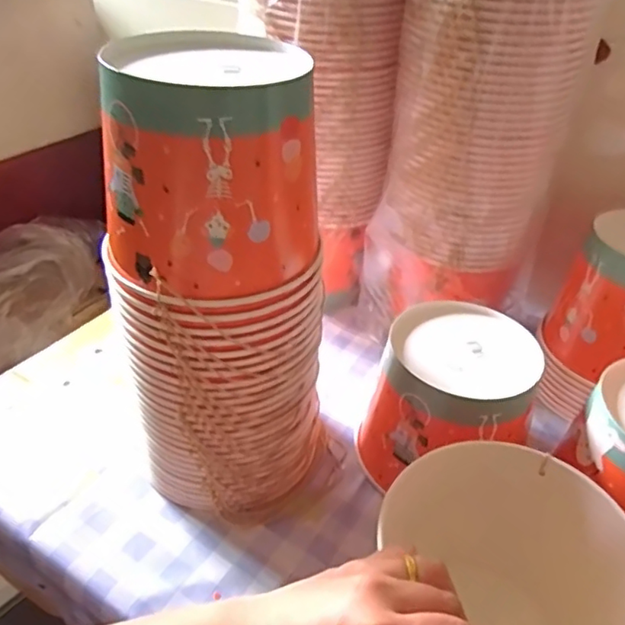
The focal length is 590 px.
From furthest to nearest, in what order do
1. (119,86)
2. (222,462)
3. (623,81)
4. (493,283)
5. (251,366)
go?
(623,81) → (493,283) → (222,462) → (251,366) → (119,86)

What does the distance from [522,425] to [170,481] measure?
0.302m

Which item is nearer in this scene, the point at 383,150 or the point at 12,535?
the point at 12,535

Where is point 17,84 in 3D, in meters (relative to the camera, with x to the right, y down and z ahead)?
(-0.535, -0.414, 1.078)

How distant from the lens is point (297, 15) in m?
0.548

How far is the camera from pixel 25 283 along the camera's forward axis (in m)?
0.972

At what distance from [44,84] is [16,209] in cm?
25.4

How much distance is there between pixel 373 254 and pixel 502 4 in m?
0.296

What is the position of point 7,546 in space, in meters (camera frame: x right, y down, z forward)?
(-0.262, 0.200, 0.511)

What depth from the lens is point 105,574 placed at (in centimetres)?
47.3

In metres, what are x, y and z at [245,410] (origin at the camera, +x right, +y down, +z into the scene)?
(-0.051, 0.075, 0.454)

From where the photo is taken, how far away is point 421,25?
51.7 cm

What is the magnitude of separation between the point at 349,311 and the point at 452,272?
0.611ft

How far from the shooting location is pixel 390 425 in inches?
20.31

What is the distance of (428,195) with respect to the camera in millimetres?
582

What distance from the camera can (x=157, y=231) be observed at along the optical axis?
14.45 inches

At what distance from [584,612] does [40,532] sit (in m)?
0.424

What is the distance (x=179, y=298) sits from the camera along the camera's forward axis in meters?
0.384

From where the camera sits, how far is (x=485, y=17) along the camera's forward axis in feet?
1.555

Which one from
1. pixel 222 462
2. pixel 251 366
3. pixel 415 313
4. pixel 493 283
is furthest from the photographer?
pixel 493 283

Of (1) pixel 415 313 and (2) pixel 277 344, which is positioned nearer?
(2) pixel 277 344

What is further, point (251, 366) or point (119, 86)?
point (251, 366)

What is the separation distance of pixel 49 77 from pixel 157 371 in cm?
92.9
